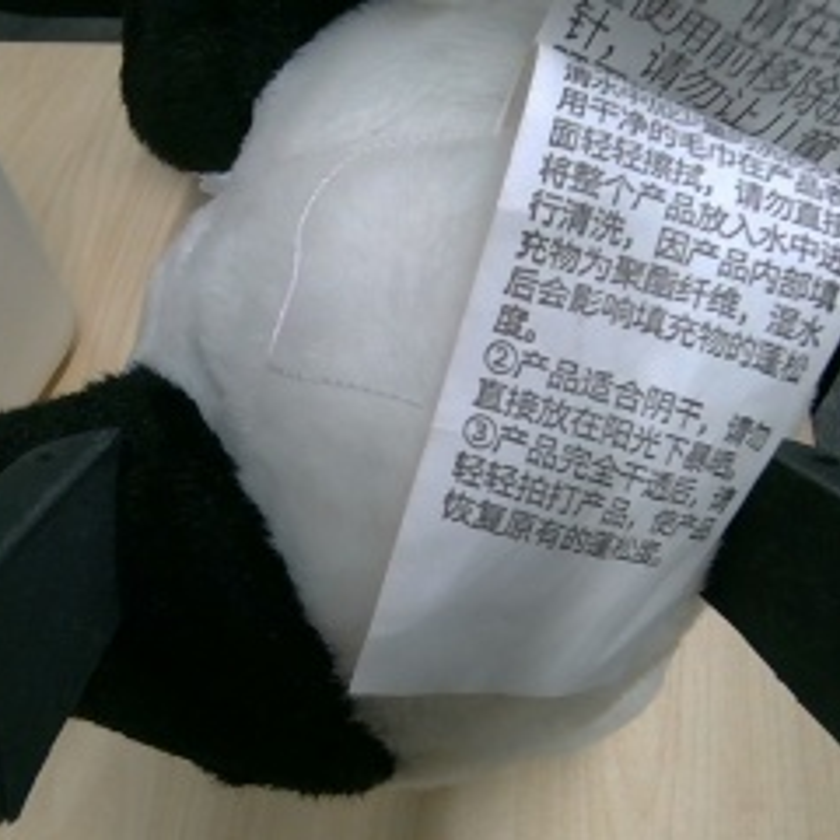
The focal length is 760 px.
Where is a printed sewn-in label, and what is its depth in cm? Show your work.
Pixel: (677, 253)
Opposite edges: (472, 297), (808, 395)
Span in the image = √((808 − 472)² + (395 − 297)²) = 350 px
Physical span ≈ 4.1 cm
Distance = focal length × physical span / span in the image = 760 × 4.1 / 350 = 8.9 cm
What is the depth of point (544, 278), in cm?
9.3
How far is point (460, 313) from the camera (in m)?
0.096
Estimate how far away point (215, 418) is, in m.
0.114
